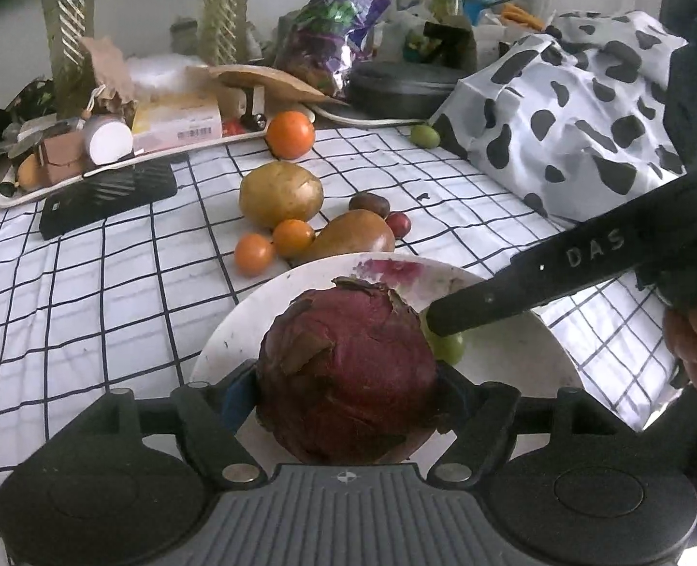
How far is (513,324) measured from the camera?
199mm

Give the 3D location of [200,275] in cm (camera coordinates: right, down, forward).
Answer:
(-10.2, -0.5, 23.4)

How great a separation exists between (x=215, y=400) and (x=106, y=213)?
26.7 cm

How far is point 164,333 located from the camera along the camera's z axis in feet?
0.648

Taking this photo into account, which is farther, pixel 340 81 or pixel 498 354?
pixel 340 81

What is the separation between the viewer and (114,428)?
0.238ft

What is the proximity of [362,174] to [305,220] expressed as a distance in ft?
0.386

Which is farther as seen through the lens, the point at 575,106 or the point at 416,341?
the point at 575,106

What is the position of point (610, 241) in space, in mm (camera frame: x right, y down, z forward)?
(66, -10, 72)

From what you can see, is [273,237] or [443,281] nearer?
[443,281]

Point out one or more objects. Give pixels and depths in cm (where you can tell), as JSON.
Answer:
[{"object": "dark fruit", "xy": [369, 203]}, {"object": "white stained plate", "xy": [517, 363], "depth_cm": 19.1}, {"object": "yellow mango", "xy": [280, 194], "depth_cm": 24.5}, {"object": "brown pear-shaped fruit", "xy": [353, 239], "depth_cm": 22.9}, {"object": "big red dragon fruit", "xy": [348, 373], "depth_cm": 10.5}, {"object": "lime", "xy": [424, 136], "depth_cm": 41.7}]

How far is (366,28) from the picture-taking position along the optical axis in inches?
16.95

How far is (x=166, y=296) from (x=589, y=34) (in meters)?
0.767

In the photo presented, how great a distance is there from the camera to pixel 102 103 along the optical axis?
0.981ft

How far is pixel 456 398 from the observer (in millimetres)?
105

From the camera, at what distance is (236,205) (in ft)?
0.965

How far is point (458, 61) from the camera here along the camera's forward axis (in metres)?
0.540

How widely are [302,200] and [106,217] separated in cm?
18.8
